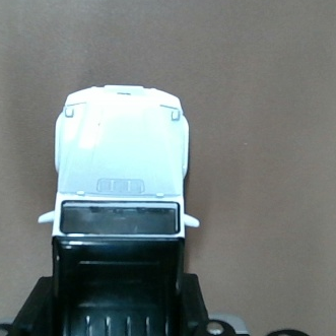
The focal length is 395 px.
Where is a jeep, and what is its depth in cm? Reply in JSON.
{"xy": [120, 152], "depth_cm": 13.4}
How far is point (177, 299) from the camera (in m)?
0.13
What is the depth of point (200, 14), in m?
0.17
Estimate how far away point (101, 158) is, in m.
0.13
